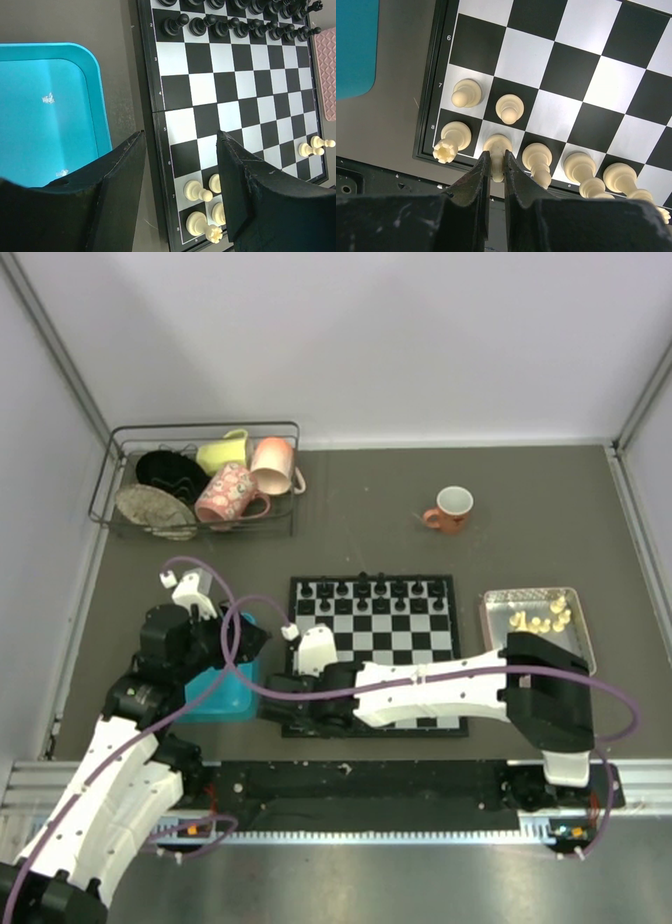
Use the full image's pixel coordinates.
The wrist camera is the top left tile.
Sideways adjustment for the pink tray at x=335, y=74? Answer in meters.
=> 0.278 m right.
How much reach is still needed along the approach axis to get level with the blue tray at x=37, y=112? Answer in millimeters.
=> I'd say 47 mm.
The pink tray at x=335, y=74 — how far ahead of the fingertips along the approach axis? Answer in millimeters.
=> Roughly 244 mm ahead of the tips.
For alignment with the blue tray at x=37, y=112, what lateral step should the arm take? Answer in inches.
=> Close to 4.8 in left.
